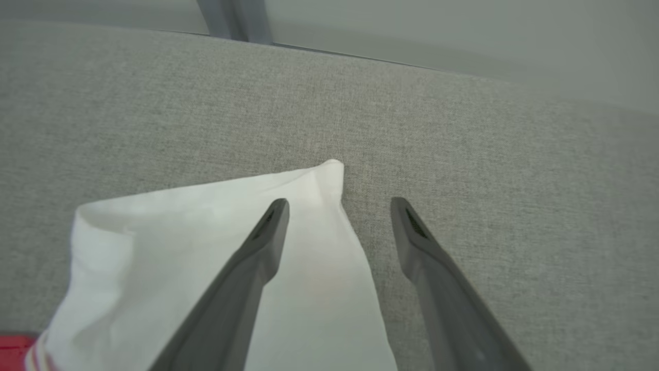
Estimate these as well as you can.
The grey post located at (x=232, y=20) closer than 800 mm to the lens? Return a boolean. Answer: true
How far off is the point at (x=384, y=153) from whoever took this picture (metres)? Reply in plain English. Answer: Seen from the camera, the point at (x=384, y=153) lies at a depth of 0.142 m.
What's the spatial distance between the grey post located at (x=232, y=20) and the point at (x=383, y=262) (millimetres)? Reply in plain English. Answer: The real-world distance between the grey post located at (x=232, y=20) and the point at (x=383, y=262) is approximately 488 mm.
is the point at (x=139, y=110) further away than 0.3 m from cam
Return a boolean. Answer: false
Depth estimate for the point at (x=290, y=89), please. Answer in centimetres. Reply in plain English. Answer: In this image, the depth of the point at (x=290, y=89) is roughly 15.3 cm.
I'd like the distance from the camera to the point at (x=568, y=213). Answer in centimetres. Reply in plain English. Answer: The estimated depth of the point at (x=568, y=213) from the camera is 14.1 cm.
